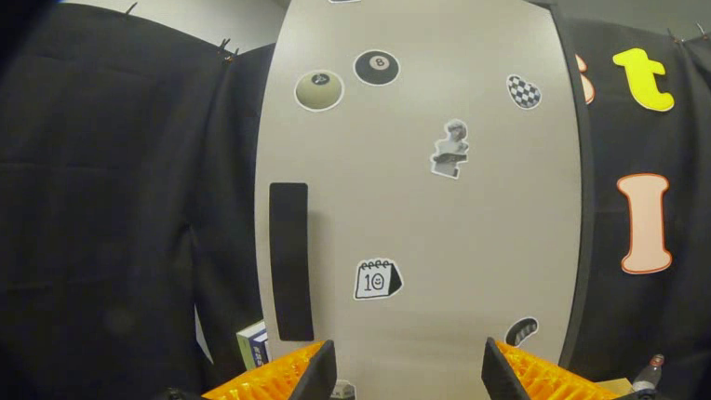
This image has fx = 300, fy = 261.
1. Hey, which is nearer the camera, the point at column 253, row 343 or the spot at pixel column 584, row 53?
point at column 253, row 343
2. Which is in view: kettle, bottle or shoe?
Bottle
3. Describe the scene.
A pale beige panel with a long black strip on its left side is dotted with stickers, including an eight ball and a calendar page. Black cloth hangs on both sides, with colourful letters on the right. Two orange gripper fingers show at the bottom edge.
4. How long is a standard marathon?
A standard marathon is about 42.2 kilometres long.
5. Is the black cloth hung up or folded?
Hung up
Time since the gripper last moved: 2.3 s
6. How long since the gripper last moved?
2.3 seconds
